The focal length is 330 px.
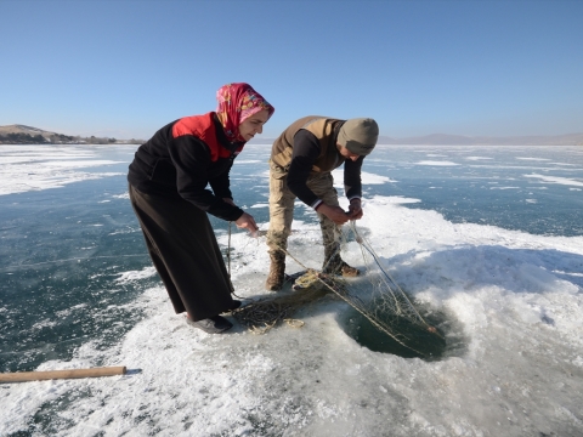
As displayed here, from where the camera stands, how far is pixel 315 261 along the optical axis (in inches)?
150

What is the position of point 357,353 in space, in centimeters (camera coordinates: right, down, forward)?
(44, 88, 214)

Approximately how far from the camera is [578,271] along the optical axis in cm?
324

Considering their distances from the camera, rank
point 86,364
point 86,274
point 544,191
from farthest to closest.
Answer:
point 544,191 > point 86,274 > point 86,364

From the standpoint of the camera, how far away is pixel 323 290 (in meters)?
3.09

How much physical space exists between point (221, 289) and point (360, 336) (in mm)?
1080

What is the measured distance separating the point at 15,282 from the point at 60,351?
155 cm

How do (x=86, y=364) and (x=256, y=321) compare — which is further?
(x=256, y=321)

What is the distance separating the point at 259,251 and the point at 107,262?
1681 mm

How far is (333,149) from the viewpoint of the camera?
2.76m

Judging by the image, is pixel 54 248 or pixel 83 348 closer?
pixel 83 348

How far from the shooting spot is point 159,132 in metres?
2.13

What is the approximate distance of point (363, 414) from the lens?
66.7 inches

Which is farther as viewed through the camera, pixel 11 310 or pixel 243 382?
pixel 11 310

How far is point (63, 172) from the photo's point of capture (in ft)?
40.4

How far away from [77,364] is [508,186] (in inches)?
401

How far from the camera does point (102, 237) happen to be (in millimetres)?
4731

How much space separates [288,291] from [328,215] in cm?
89

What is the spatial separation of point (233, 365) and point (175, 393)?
14.1 inches

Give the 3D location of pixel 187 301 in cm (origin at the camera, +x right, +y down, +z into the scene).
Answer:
(-72, 58, 237)

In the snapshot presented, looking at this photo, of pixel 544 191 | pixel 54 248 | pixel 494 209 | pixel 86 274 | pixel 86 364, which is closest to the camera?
pixel 86 364

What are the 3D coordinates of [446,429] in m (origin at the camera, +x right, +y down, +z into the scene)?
(0.76, 1.03, 1.59)

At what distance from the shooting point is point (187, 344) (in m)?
2.34
